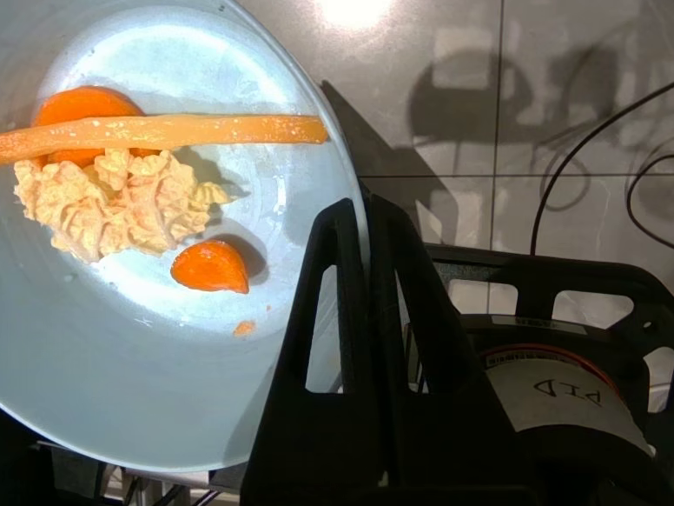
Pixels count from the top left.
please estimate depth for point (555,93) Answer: About 71.7 cm.
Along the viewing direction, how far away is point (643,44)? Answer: About 68.3 cm.
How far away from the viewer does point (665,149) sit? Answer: About 72.3 cm.
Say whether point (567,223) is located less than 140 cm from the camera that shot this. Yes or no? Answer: Yes.
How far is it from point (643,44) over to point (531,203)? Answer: About 23.1 cm.
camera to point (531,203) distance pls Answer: About 77.5 cm.
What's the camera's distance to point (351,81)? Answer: About 74.9 cm.
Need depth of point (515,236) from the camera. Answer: About 79.7 cm.
